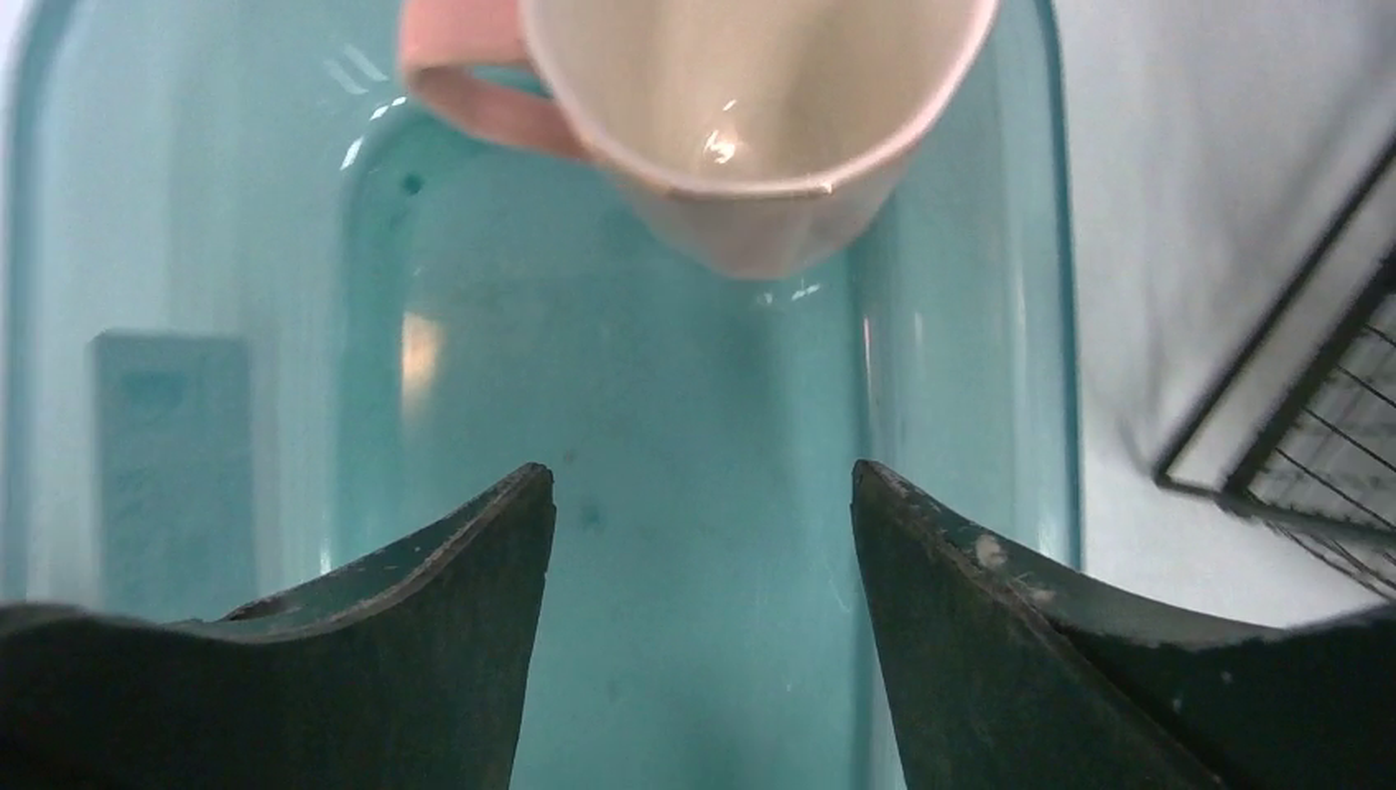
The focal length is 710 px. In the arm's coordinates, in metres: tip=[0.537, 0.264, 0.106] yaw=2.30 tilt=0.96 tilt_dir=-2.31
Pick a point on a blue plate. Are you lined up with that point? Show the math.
Blue plate: at (351, 308)
Going straight down, the gripper lands at: (741, 466)
Error right in the image ~ -0.139 m
Error up in the image ~ 0.056 m
Image right, in the arm's axes = (cos(yaw), sin(yaw)) = (cos(2.30), sin(2.30)) = (-0.666, 0.746)
Image up, in the arm's axes = (-sin(yaw), cos(yaw)) = (-0.746, -0.666)
Move = error right * image right + error up * image up = -0.139 * (-0.666, 0.746) + 0.056 * (-0.746, -0.666) = (0.051, -0.141) m
Target = tip + move = (0.537, 0.264) + (0.051, -0.141) = (0.588, 0.123) m
Distance to move = sqrt(0.051**2 + (-0.141)**2) = 0.150 m
Lined up (within 0.02 m)? 0.150 >= 0.02, so no
